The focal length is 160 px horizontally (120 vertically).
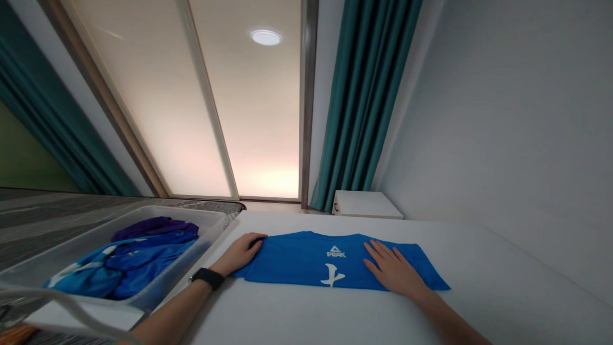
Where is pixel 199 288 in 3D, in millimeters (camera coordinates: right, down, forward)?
(-210, 303, 300)

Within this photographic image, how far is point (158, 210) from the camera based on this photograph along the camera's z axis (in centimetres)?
56.4

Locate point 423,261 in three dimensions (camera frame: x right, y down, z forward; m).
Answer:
(0.308, 0.310, 0.403)

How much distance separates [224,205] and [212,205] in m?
0.082

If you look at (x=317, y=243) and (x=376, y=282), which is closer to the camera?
(x=376, y=282)

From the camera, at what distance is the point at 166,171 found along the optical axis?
1871 millimetres

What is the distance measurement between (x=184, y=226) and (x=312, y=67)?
1.395 metres

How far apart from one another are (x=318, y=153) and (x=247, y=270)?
1.173 m

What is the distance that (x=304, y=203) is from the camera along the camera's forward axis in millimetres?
1788

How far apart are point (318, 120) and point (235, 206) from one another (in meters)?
1.010

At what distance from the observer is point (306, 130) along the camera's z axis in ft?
4.461

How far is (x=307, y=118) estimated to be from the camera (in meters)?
1.302

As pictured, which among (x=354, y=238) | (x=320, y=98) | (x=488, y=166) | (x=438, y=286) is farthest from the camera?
(x=320, y=98)

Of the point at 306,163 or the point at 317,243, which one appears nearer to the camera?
the point at 317,243

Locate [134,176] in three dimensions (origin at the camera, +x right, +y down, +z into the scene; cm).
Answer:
(-205.9, 7.4, 193.5)

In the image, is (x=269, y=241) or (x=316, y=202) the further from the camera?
(x=316, y=202)

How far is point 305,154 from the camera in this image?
1484 mm

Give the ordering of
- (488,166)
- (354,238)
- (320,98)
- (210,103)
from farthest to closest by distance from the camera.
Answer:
(210,103)
(320,98)
(488,166)
(354,238)

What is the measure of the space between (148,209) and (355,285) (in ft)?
2.315

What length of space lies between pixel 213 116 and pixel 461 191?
1.925 meters

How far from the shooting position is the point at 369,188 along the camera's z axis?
147.2cm

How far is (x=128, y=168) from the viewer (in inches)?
73.79

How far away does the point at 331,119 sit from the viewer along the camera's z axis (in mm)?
1194
